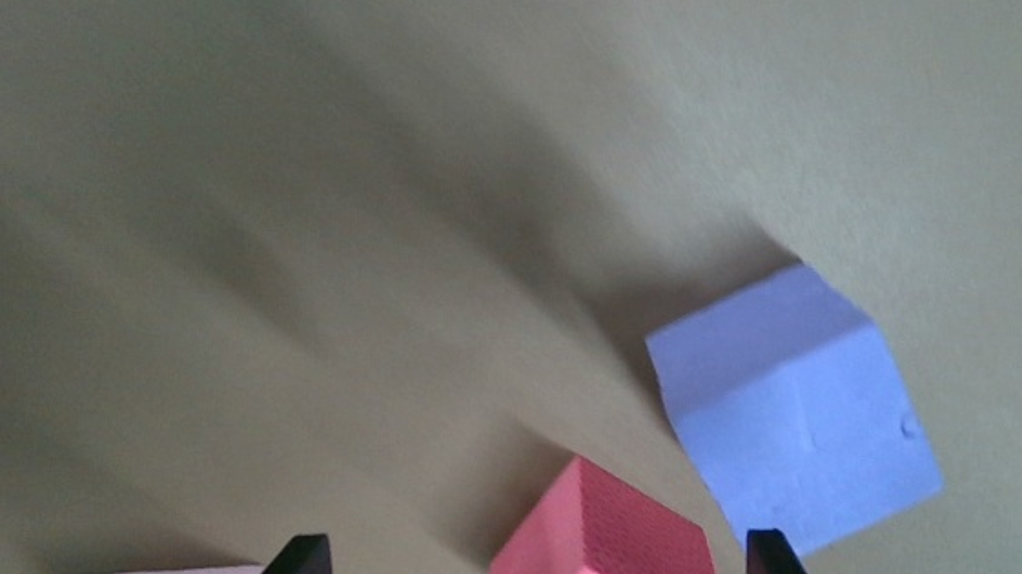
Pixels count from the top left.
the light blue cube measured width (millimetres):
59
camera range to the light blue cube (millimetres):
187
